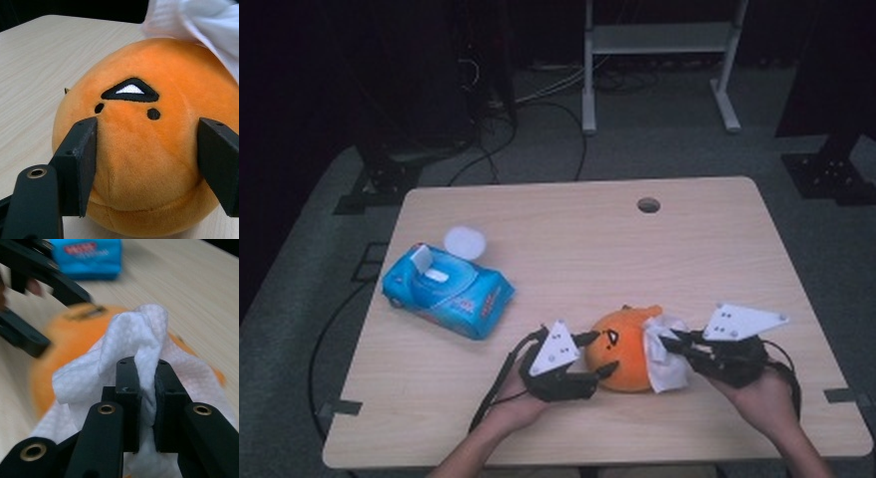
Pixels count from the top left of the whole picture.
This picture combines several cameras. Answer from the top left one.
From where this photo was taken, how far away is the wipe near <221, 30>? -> 11.9 cm
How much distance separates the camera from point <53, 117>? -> 24.7 cm
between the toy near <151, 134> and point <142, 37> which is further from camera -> point <142, 37>
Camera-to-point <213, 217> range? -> 14.8 cm
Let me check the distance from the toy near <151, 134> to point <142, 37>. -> 35.8 cm
